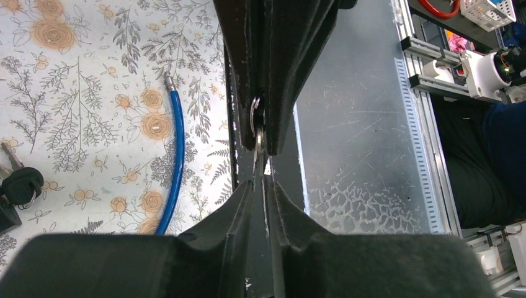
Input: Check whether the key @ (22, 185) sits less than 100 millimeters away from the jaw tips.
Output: No
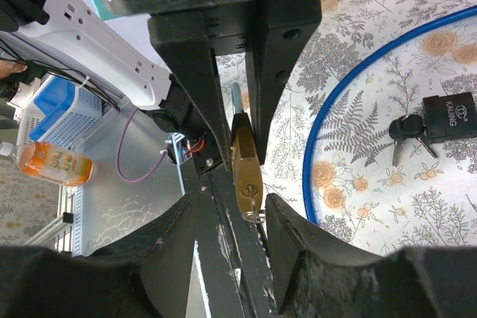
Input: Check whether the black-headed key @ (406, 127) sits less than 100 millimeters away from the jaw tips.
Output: No
